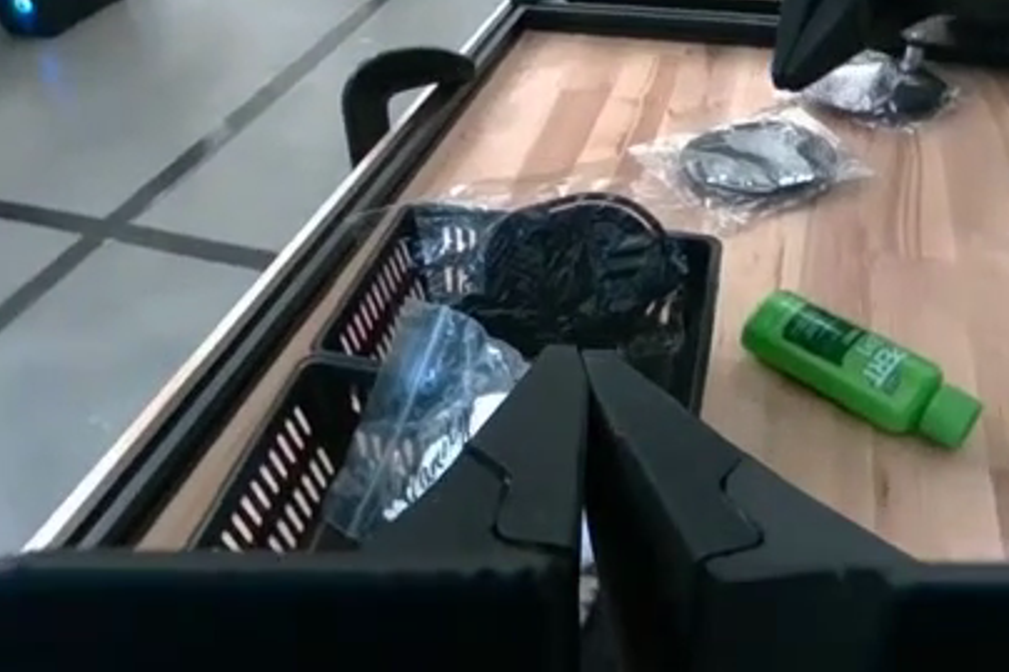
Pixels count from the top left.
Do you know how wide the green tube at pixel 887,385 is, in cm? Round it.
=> 3 centimetres or so.
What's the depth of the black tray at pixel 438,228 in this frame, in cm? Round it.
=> 37 centimetres or so.
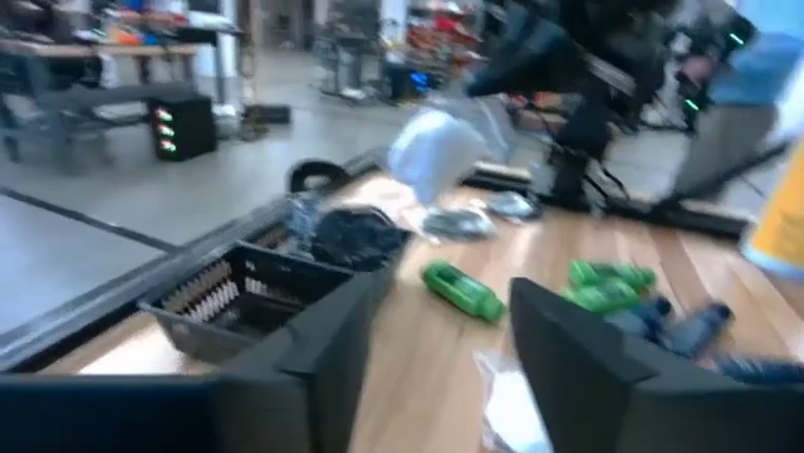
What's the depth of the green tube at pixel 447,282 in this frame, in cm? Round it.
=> 44 centimetres or so.
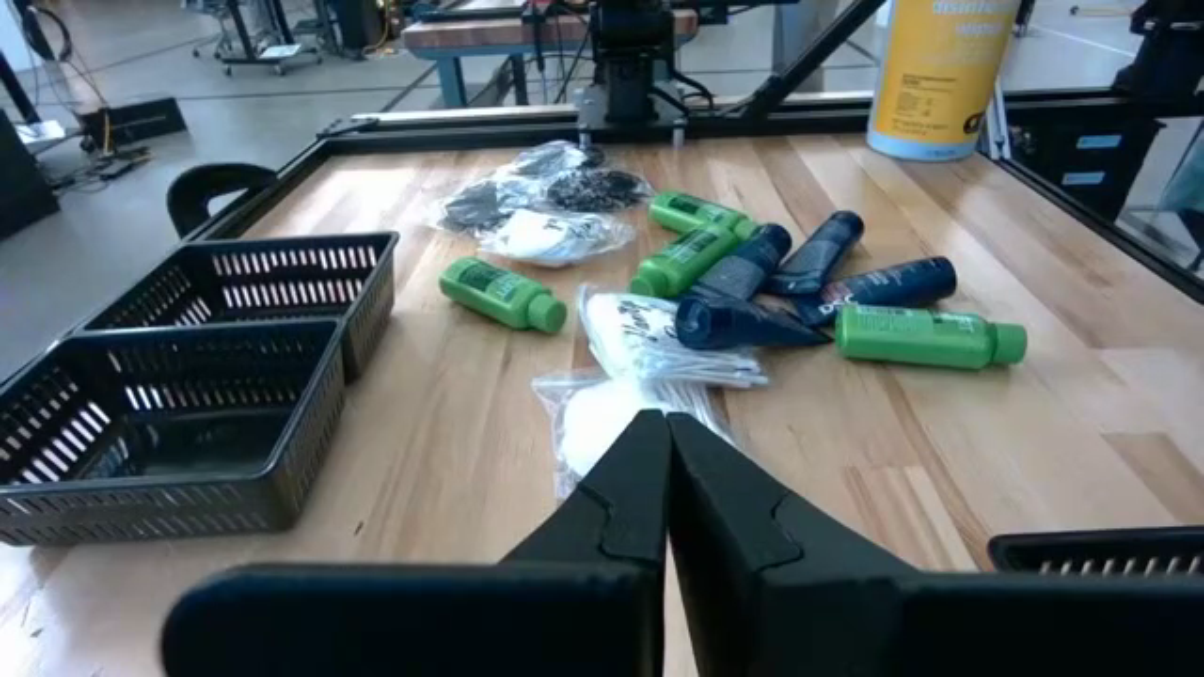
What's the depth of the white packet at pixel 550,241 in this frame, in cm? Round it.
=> 48 centimetres or so.
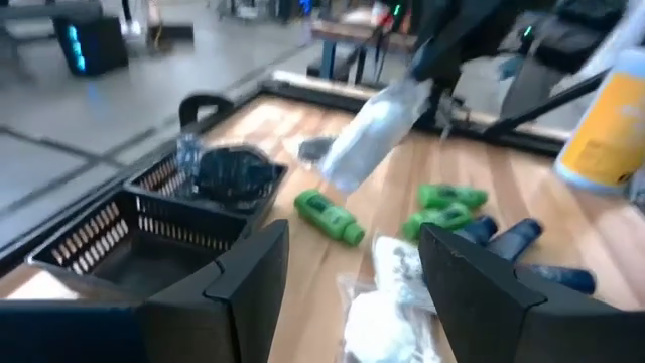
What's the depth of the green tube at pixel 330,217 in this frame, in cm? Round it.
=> 40 centimetres or so.
